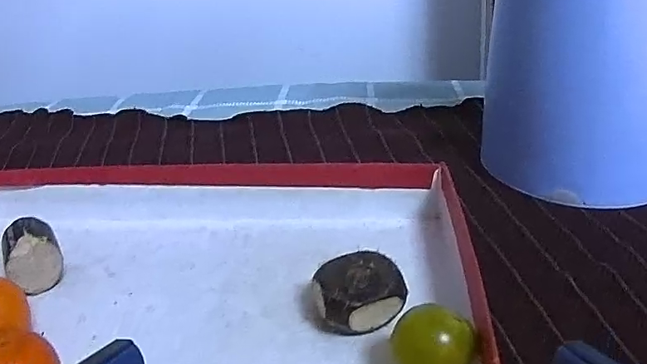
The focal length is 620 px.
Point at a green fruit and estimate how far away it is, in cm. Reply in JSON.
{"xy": [433, 346], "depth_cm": 22.2}
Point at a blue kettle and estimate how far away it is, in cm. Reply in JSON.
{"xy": [595, 33], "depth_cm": 34.7}
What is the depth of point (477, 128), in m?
0.51
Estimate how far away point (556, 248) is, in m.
0.33
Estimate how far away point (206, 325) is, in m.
0.28
